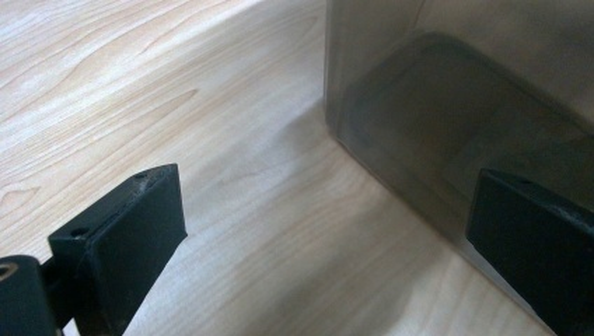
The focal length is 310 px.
Measure how far the spot at (93, 109) and the spot at (285, 70) are from each other. (Unit: cm)
11.1 cm
Say how far the spot at (503, 286) is from the spot at (144, 121). (Unit: cm)
19.5 cm
how far away is the spot at (377, 157) from the camera in this shot
(Unit: cm)
14.2 cm
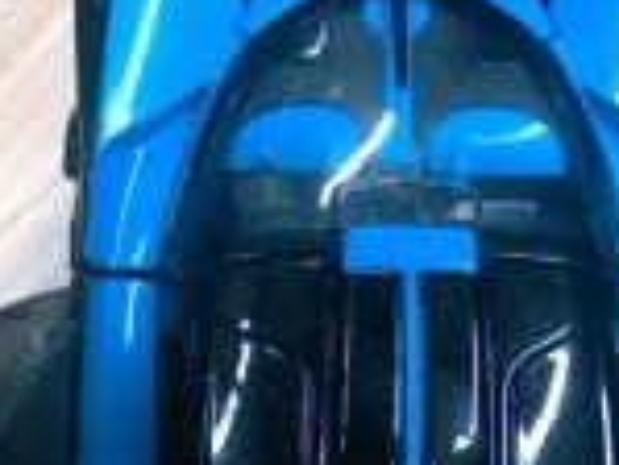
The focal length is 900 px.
Measure how far the spot at (521, 288) and the spot at (301, 429) are from each other. (Unit: cm)
2.2 cm
Say how far the spot at (504, 222) is from the spot at (105, 442). (Unit: cm)
3.9 cm
how far away is the spot at (504, 222) from the camera in this shot
(Unit: cm)
7.8 cm
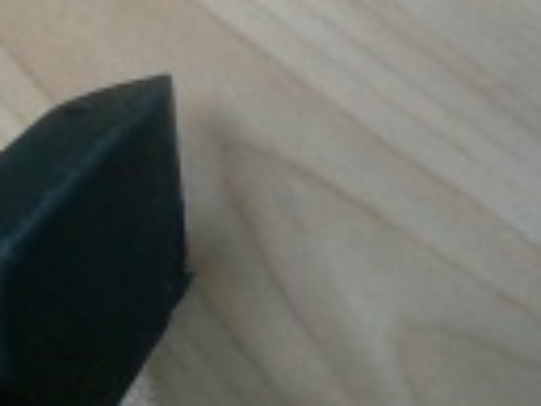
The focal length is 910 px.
Measure how far the spot at (81, 110) and the spot at (224, 110) are from each other. (Unit: cm)
3.0 cm
Say how far the spot at (14, 311) is from the spot at (18, 89). (Unit: cm)
6.0 cm
how far away is the spot at (14, 311) from the camera in this shot
(Unit: cm)
6.6 cm
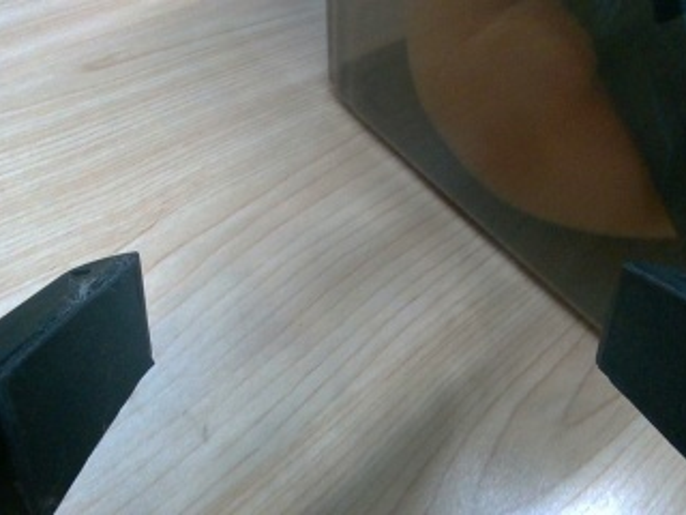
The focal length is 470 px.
Measure how far the spot at (515, 436) and the spot at (414, 402) are from each other. (Unit: cm)
3.0 cm
Say how far the spot at (31, 200) is from the spot at (112, 48). (Unit: cm)
8.9 cm
how far away is the spot at (515, 436) from the camera in this shot
(Unit: cm)
13.6 cm
